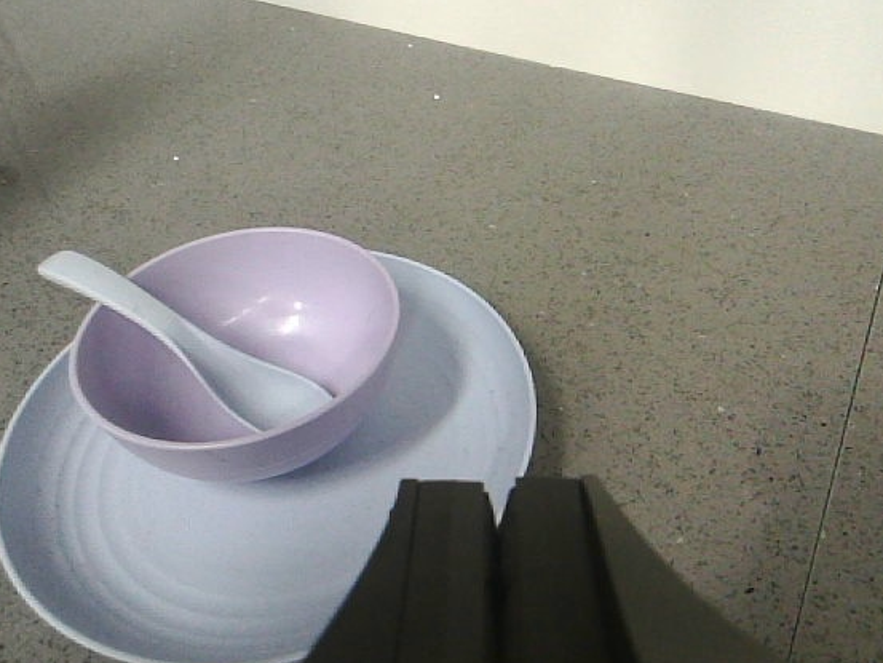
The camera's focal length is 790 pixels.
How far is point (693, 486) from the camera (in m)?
0.352
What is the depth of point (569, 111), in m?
0.596
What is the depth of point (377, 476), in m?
0.349
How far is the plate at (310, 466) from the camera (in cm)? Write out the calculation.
Actual size ≈ 21.3 cm
Edges: (2, 561), (533, 398)
Size in the image = √((533 - 2)² + (561 - 398)²) = 555 px
Depth = focal length · actual size / size in the image = 790 · 21.3 / 555 = 30.3 cm
